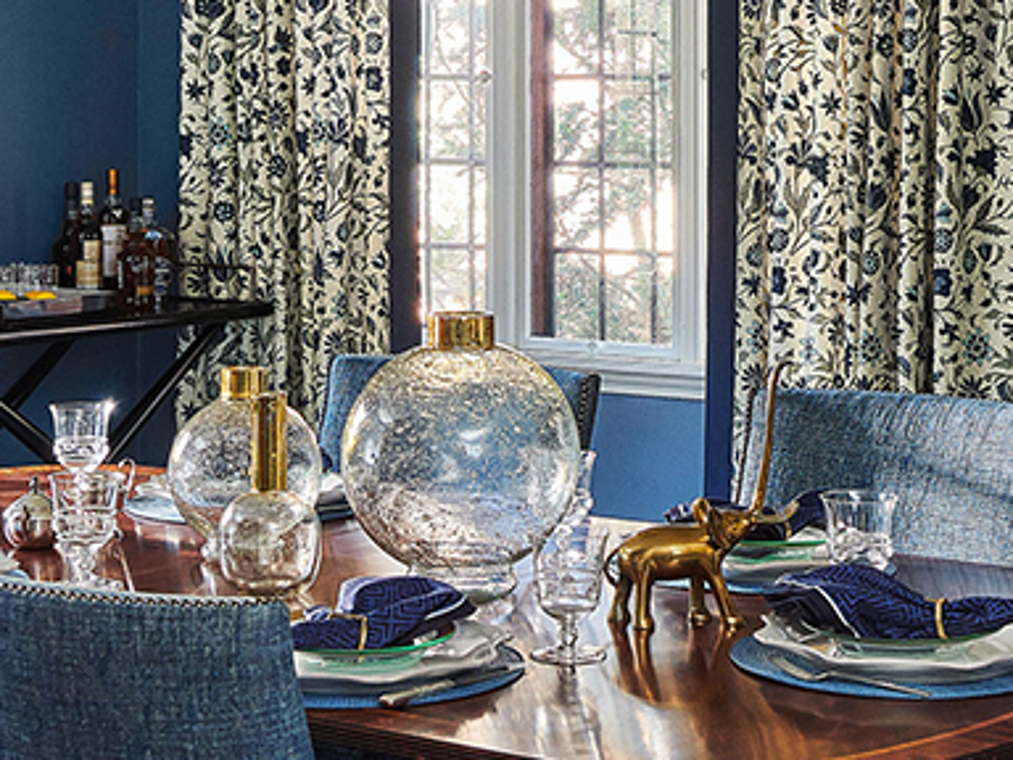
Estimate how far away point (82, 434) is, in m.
3.10
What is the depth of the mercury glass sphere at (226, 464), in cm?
302.1
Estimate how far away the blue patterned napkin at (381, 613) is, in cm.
248.6
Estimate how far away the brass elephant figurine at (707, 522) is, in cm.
264.3
